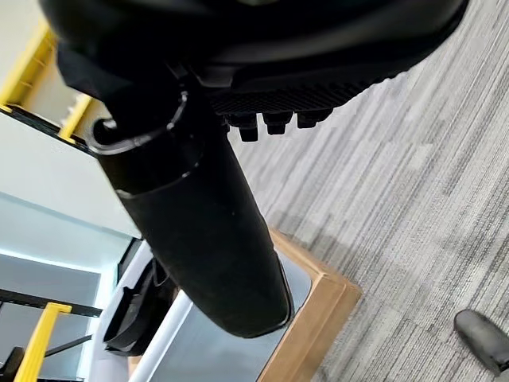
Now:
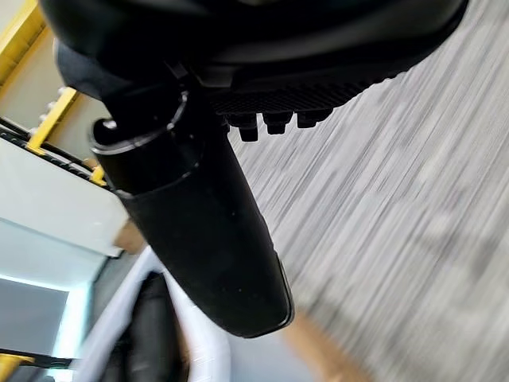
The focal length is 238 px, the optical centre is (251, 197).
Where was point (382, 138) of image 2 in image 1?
[373, 95]
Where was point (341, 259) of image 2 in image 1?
[338, 199]
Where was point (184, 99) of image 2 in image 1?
on the gripper
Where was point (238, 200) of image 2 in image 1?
on the gripper
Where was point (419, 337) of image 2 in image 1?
[400, 242]
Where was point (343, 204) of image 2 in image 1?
[340, 156]
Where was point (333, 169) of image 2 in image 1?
[331, 129]
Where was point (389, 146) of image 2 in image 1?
[379, 101]
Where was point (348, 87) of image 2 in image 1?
on the gripper
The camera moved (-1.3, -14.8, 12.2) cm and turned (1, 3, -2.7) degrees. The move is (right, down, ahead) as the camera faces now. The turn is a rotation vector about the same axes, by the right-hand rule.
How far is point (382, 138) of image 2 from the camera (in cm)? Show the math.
Match in image 1: (373, 95)
Lens distortion: small
Without the rotation = (373, 95) rotated by (-1, -3, 2.7) degrees = (361, 108)
Shift in y = 108 - 138 = -30 px
Pixels from centre = 108 - 197 = -89 px
Depth = (focal length * move down - pixels from centre * move ahead) / shift = (238 * (-14.8) - (-89) * 12.2) / (-30) = (-3522.4 - (-1085.8)) / (-30) = -2436.6 / (-30) = 81.2 cm
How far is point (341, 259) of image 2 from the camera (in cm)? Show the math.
Match in image 1: (338, 199)
Lens distortion: small
Without the rotation = (338, 199) rotated by (-1, -3, 2.7) degrees = (324, 207)
Shift in y = 207 - 259 = -52 px
Pixels from centre = 207 - 197 = 10 px
Depth = (focal length * move down - pixels from centre * move ahead) / shift = (238 * (-14.8) - 10 * 12.2) / (-52) = (-3522.4 - 122) / (-52) = -3644.4 / (-52) = 70.1 cm
